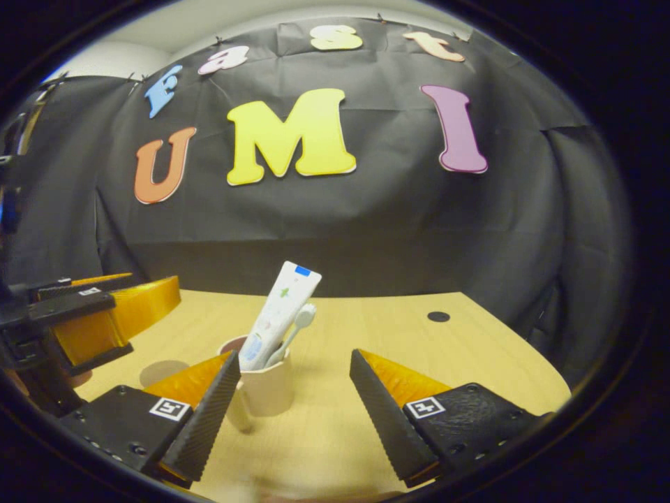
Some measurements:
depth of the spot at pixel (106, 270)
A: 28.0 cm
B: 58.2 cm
B
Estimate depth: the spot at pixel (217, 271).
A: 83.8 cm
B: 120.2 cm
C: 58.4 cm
C
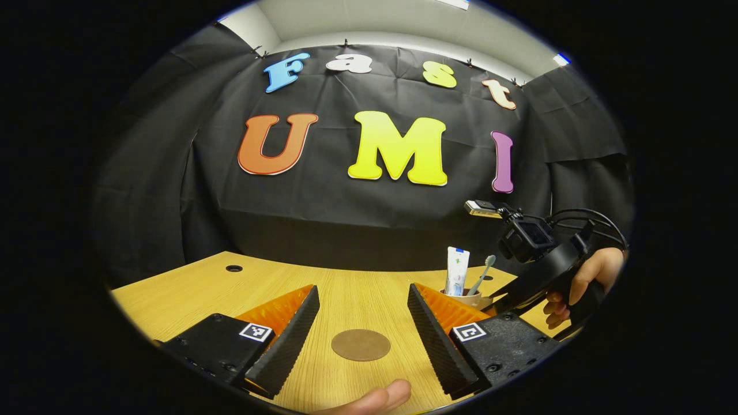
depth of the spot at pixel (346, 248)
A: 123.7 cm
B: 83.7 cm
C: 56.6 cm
C
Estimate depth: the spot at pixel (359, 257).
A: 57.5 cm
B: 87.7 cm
A
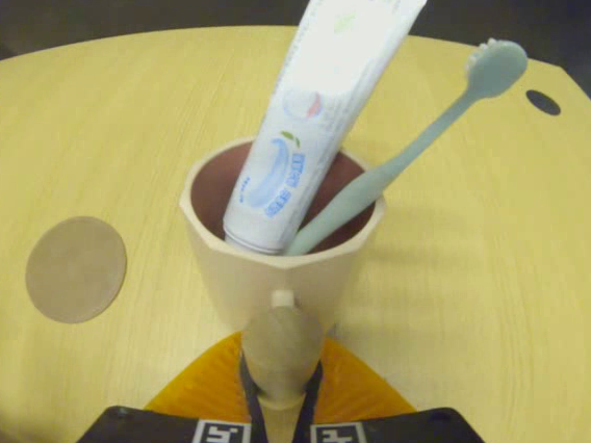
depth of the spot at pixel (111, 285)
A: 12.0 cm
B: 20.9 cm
B
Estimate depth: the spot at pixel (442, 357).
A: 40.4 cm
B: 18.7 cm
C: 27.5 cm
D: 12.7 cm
B
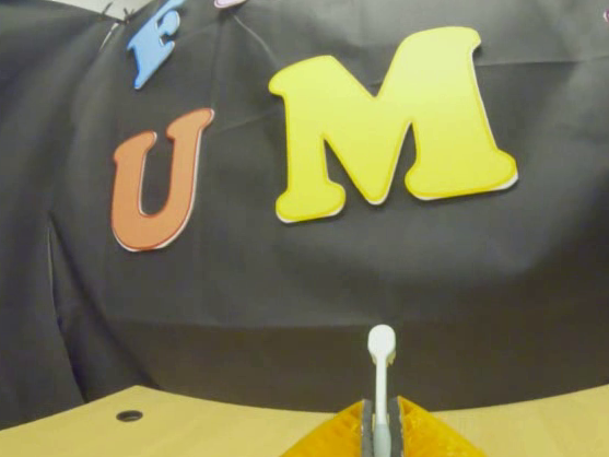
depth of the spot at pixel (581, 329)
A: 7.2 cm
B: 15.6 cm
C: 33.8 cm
C
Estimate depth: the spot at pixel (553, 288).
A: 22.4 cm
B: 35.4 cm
B
